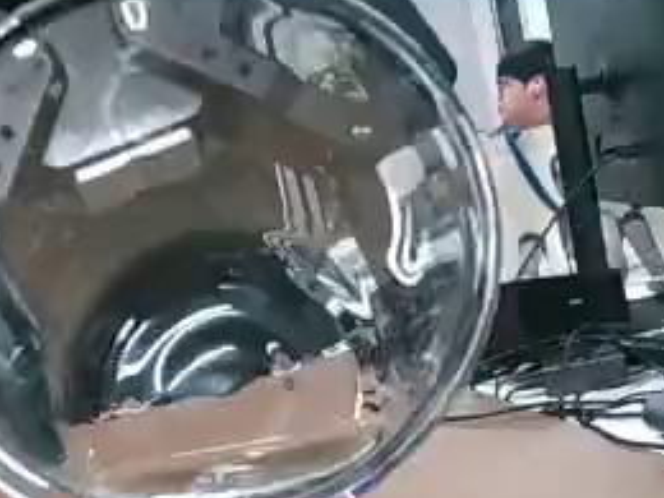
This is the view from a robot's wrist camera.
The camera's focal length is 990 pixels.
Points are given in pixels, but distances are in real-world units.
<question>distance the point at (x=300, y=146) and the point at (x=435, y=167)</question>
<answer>2.8 centimetres</answer>
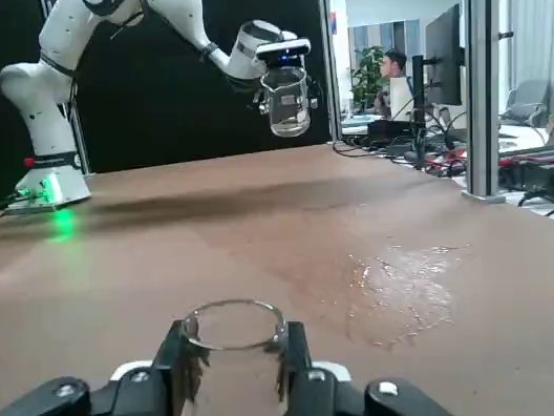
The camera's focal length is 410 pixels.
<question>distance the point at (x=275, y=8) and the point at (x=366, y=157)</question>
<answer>82.1 centimetres</answer>
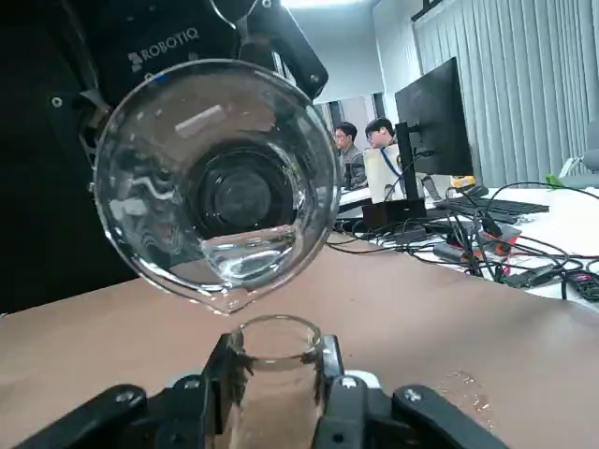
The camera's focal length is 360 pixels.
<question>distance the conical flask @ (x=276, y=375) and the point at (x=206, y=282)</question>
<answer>8.4 centimetres</answer>
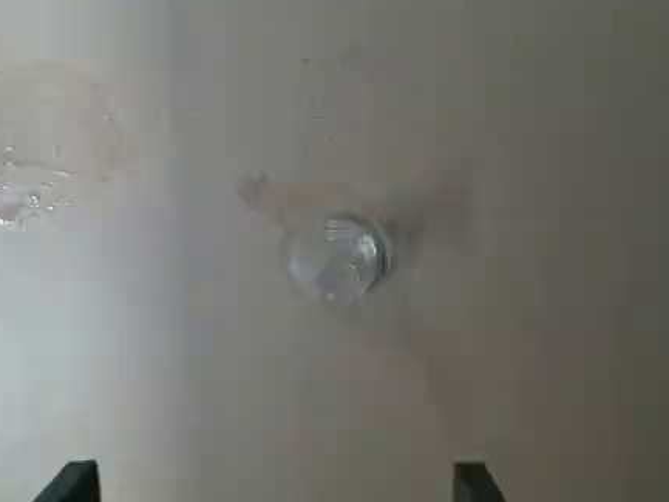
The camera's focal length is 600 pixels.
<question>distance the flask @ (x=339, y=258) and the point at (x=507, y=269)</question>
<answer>17.1 centimetres</answer>
